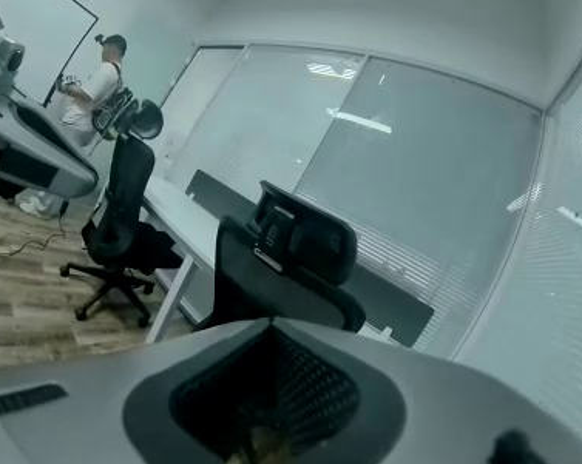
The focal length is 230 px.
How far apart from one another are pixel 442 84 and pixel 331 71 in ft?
2.68

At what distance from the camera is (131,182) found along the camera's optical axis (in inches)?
39.25

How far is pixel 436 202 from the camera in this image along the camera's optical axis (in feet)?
3.88

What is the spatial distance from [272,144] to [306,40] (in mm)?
1070

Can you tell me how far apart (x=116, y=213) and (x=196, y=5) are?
3.11 meters

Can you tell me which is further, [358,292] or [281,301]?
[358,292]

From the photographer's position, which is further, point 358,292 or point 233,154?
point 233,154

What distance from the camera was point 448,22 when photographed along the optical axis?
1213 mm

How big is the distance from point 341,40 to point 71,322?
2731 mm

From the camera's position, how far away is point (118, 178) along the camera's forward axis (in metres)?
1.04

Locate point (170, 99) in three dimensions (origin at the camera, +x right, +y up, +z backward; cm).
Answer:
(-147.2, 161.8, -236.0)

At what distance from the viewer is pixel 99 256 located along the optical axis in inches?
40.82

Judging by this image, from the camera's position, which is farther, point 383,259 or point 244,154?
point 244,154

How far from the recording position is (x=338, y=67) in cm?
153.0

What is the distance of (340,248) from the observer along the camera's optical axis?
550mm

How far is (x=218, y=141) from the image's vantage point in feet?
6.17

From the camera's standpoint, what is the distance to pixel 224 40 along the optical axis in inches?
82.84

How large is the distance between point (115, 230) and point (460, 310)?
1867 millimetres

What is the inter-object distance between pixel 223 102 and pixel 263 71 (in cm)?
48.1

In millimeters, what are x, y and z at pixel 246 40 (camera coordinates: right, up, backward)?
(-444, 2011, -1951)

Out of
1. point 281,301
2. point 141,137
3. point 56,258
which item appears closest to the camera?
point 281,301

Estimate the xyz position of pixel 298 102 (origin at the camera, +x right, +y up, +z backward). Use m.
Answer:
(0.072, 0.988, -1.621)

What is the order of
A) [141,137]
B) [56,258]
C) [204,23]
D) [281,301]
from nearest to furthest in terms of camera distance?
[281,301] → [141,137] → [56,258] → [204,23]
